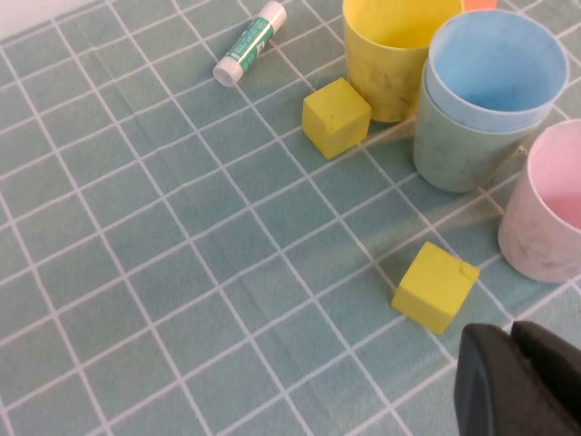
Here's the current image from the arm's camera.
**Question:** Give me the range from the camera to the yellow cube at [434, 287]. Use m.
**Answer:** 0.317 m

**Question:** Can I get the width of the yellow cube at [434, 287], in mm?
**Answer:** 36 mm

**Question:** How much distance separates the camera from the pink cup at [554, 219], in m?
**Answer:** 0.288 m

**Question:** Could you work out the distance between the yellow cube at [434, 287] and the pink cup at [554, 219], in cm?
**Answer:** 7.3 cm

